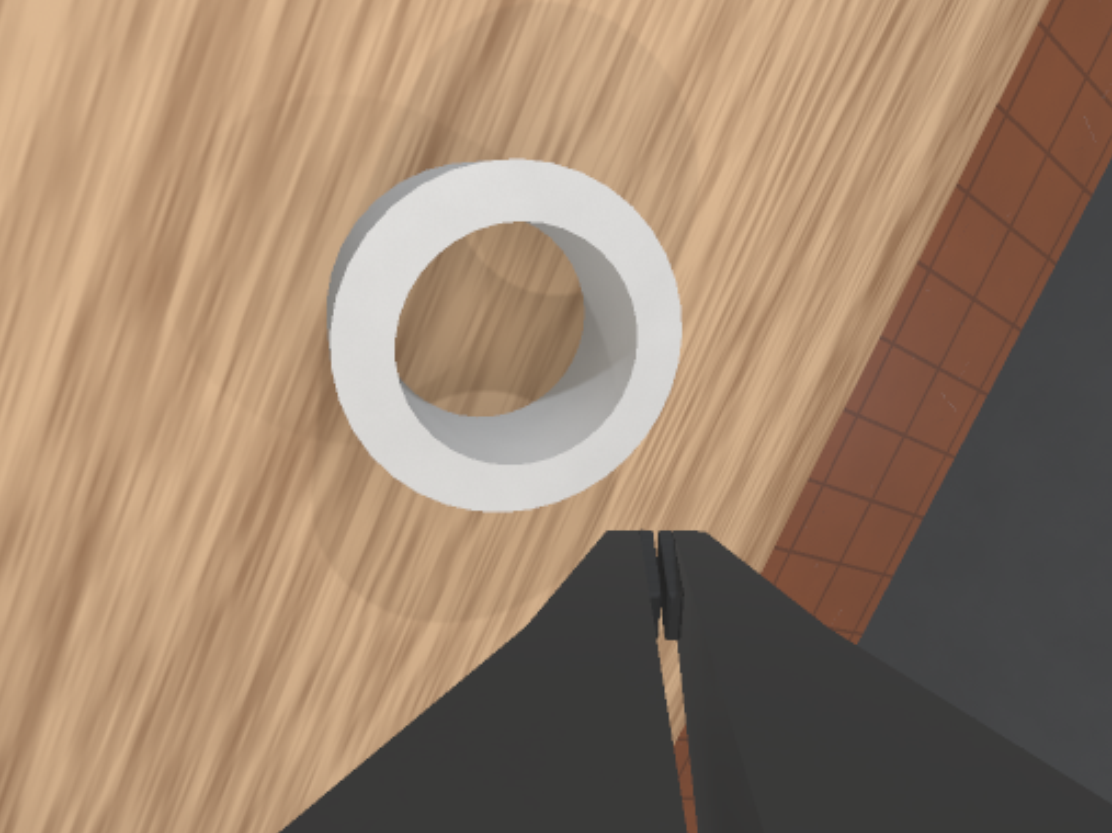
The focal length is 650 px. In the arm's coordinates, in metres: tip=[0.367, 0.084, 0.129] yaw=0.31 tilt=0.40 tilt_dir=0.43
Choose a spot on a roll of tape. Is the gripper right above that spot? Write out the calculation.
Roll of tape: at (591, 389)
Going straight down, the gripper lands at: (470, 348)
Gap right in the image ≈ 0.038 m
Gap up in the image ≈ -0.012 m
Image right, in the arm's axes = (cos(yaw), sin(yaw)) = (cos(0.31), sin(0.31)) = (0.952, 0.305)
Image up, in the arm's axes = (-sin(yaw), cos(yaw)) = (-0.305, 0.952)
Move = gap right × image right + gap up × image up = 0.038 × (0.952, 0.305) + (-0.012) × (-0.305, 0.952) = (0.040, 0.000) m
New position = tip + move = (0.367, 0.084) + (0.040, 0.000) = (0.407, 0.084) m
Distance to move = √(0.040² + 0.000²) = 0.040 m
Lined up (within 0.02 m)? 0.040 ≥ 0.02, so no
